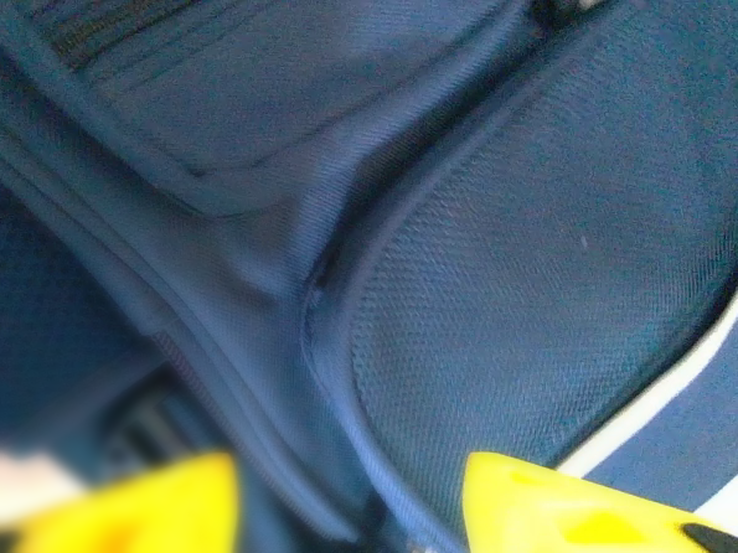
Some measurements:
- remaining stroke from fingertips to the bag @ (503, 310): 2 inches
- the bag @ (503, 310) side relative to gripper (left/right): Right
